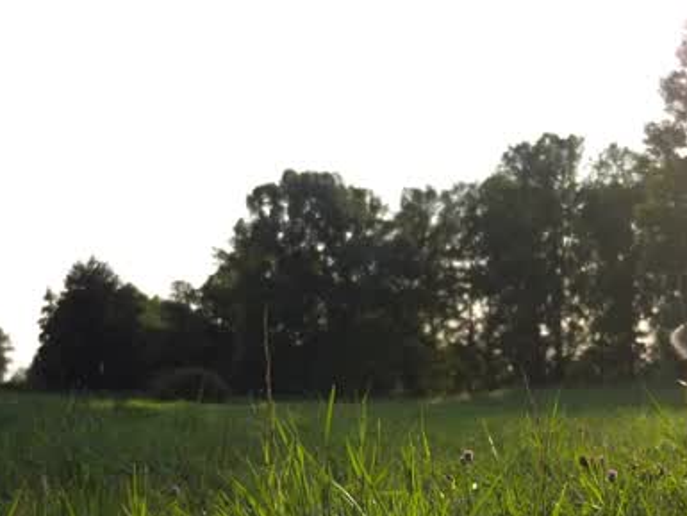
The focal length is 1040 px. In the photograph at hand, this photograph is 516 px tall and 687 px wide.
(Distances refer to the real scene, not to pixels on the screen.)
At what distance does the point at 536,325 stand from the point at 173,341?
26.8 m

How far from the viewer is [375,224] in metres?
54.7

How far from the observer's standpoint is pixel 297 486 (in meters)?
3.03

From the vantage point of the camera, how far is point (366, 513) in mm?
2729

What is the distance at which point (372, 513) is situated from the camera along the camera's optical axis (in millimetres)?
2730

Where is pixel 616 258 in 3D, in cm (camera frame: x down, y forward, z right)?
(0, 4896, 1325)

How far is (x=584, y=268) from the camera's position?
1986 inches

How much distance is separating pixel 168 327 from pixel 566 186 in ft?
97.8

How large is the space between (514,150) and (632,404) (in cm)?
4482

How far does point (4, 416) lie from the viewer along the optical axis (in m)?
9.80

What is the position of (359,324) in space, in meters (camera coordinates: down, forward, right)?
(2.81, 43.83, 0.90)

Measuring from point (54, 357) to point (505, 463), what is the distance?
34563mm

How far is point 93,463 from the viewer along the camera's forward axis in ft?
18.0

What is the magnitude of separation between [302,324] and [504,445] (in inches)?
1506

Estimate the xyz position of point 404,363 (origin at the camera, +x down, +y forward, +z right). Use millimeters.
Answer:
(4354, 42708, 2657)

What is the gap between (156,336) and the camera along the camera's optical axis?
96.7ft

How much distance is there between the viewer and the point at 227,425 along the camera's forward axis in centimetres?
684

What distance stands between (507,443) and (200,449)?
81.9 inches
